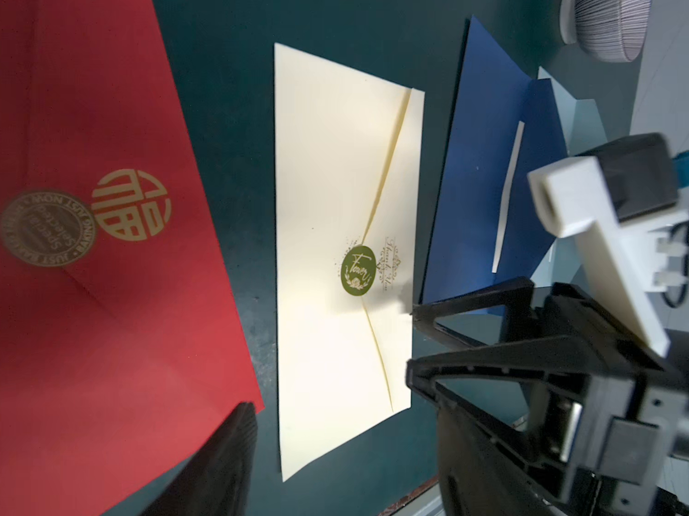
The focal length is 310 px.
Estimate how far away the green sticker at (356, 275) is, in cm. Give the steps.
Physical span: about 3.1 cm
Opposite edges: (353, 295), (363, 245)
Apparent span = sqrt((363 - 353)^2 + (295 - 245)^2) = 51 px
Distance from the camera = focal length * physical span / apparent span = 310 * 3.1 / 51 = 18.8 cm
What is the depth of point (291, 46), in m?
0.151
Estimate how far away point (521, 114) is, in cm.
29.6
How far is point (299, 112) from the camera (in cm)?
15.8
